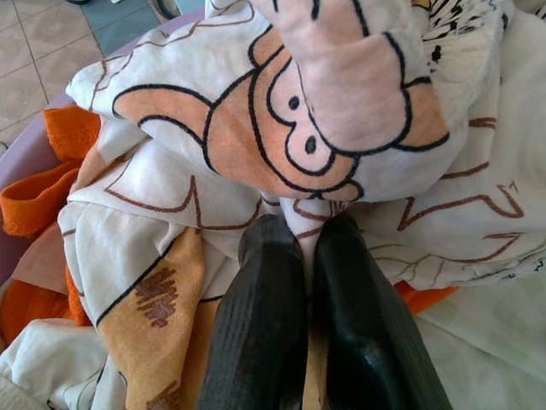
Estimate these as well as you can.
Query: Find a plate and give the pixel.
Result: I can't see the plate here.
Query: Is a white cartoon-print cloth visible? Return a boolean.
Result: true
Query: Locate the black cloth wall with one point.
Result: This image doesn't seem to have a black cloth wall in it.
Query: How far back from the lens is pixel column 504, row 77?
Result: Approximately 8.0 centimeters.
